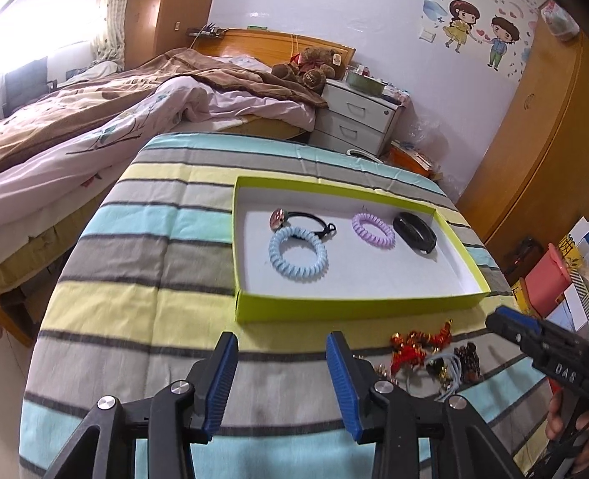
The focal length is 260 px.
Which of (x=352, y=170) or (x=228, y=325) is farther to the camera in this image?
(x=352, y=170)

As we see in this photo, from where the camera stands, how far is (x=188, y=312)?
0.166m

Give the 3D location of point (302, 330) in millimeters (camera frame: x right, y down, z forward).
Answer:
(6, 67, 181)

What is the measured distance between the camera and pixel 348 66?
132.3 cm

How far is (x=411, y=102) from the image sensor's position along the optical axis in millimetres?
1389

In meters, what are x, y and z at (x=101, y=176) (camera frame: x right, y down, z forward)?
(-0.471, -0.175, 0.489)

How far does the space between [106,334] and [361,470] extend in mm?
194

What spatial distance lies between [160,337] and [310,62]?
64.43 inches

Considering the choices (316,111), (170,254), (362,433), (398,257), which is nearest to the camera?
(362,433)

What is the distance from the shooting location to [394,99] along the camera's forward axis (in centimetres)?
115.0

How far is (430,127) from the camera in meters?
1.406

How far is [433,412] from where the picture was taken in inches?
2.36

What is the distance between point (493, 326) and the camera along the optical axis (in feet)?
0.545

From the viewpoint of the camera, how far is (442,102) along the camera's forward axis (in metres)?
1.288

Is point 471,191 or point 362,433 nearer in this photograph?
point 362,433

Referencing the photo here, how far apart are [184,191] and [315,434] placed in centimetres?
26.6

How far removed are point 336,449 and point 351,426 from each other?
0.306 feet

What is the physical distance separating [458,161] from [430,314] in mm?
1660

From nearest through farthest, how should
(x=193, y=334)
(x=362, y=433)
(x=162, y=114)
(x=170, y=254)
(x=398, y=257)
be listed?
1. (x=362, y=433)
2. (x=193, y=334)
3. (x=170, y=254)
4. (x=398, y=257)
5. (x=162, y=114)

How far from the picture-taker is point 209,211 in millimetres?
254

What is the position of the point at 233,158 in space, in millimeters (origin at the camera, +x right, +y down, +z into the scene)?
(-87, -120, 355)

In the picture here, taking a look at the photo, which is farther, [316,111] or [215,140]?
[316,111]

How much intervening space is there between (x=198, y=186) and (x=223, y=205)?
0.049 metres
